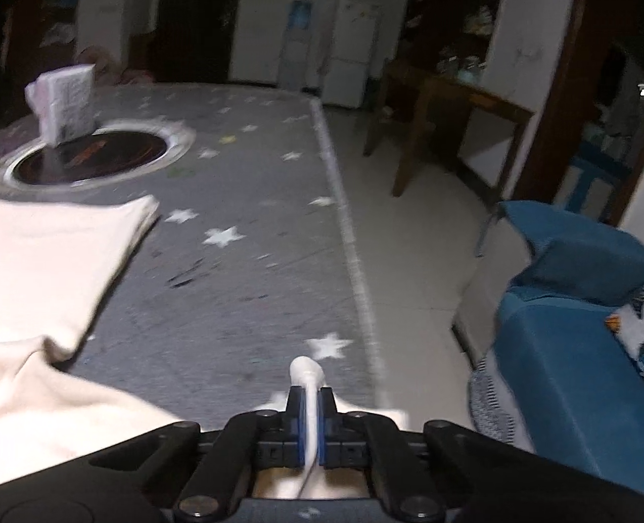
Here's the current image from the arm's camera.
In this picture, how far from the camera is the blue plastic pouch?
There isn't a blue plastic pouch in this view.

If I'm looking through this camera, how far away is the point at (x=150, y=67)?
3.701 metres

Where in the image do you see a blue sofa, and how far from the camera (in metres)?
(x=588, y=360), 0.753 metres

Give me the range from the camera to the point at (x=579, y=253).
0.887 metres

